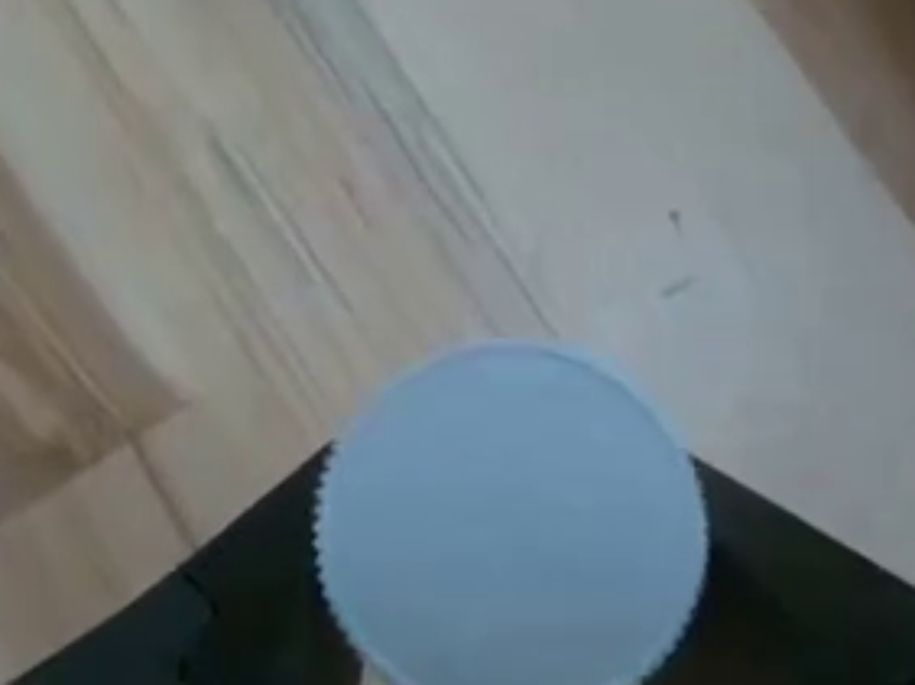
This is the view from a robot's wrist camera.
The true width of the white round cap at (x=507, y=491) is 1.0 in.
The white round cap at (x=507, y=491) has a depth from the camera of 2.7 in.
